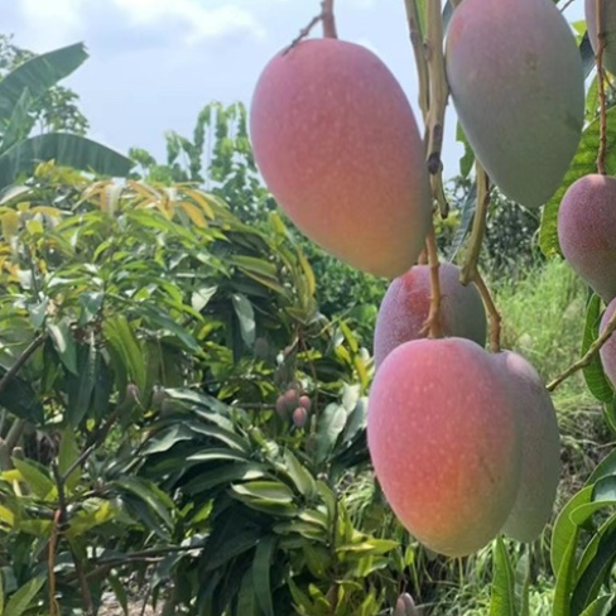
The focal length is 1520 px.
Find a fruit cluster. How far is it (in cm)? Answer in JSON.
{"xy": [525, 145], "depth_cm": 73.0}
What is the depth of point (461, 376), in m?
0.700
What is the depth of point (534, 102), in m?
0.723
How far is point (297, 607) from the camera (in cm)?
274.7
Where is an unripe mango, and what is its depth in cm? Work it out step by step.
Pixel: (343, 153)
Edge pixels: (292, 47), (399, 274)
Apparent size = √((399 - 292)² + (274 - 47)²) = 251 px
Physical size ≈ 11.6 cm
Distance from the camera = focal length · physical size / apparent size = 1520 · 11.6 / 251 = 70.2 cm
